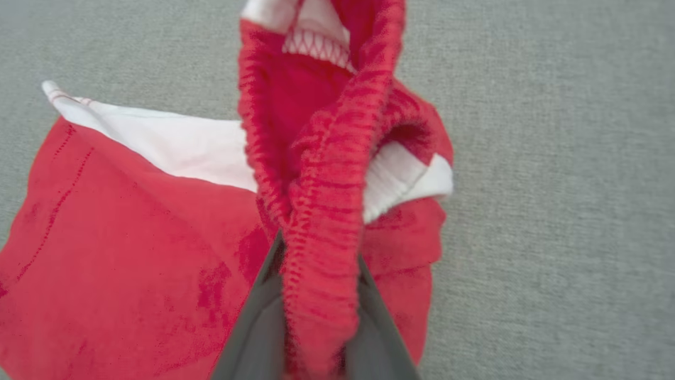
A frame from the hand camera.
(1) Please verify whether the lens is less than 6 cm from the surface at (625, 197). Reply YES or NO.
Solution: NO
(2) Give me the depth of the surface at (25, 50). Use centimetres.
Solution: 25.6
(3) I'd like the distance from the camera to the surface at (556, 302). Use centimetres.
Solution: 14.2
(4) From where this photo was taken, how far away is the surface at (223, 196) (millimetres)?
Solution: 165
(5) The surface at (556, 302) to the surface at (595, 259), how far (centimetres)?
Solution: 2.3
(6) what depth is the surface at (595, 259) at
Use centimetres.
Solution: 14.5
